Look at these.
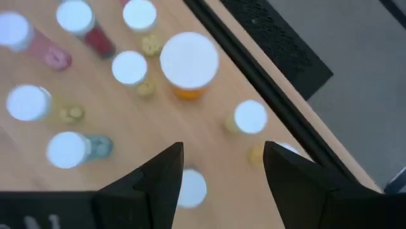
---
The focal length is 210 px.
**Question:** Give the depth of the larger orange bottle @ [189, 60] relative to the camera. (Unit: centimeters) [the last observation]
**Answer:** 15.8 cm

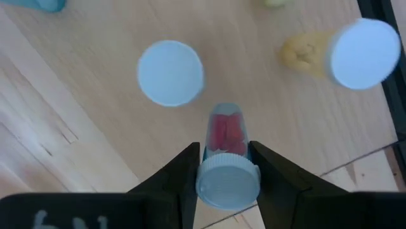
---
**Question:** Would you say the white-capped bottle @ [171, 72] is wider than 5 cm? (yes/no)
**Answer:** No

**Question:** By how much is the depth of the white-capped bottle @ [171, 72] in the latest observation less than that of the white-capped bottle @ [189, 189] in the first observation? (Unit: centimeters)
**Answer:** 6.8 cm

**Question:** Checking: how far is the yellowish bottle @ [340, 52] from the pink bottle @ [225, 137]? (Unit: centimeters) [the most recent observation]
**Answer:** 6.0 cm

